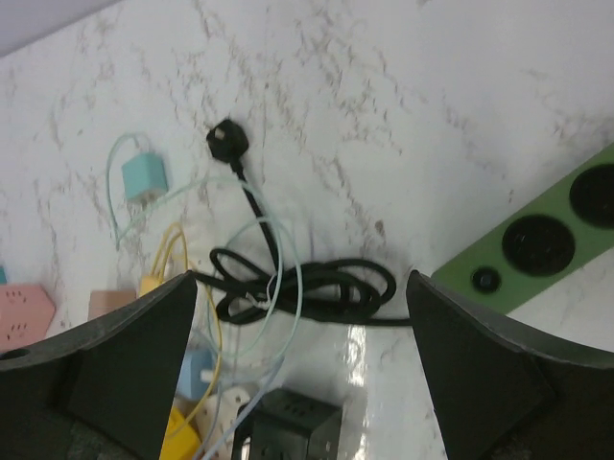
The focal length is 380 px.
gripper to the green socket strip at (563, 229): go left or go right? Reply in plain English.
To grasp the green socket strip at (563, 229), the jaws have to slide right.
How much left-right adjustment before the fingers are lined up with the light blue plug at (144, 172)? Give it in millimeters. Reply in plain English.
The side-to-side move that centers the gripper on the light blue plug at (144, 172) is 165mm to the left.
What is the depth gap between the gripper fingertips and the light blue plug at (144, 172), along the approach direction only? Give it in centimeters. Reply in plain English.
For the fingertips to be even with the light blue plug at (144, 172), the arm must advance 22.1cm.
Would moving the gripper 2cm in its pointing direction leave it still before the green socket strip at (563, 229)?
yes
